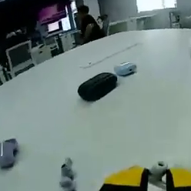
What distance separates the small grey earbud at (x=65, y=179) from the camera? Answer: Approx. 16.6 cm
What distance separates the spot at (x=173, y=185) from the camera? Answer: Approx. 7.1 cm
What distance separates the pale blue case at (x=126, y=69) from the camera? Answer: Approx. 38.5 cm
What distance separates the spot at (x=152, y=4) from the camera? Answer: Approx. 437.6 cm
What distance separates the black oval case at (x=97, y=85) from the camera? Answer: Approx. 32.9 cm
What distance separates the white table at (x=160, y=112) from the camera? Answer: Approx. 22.4 cm
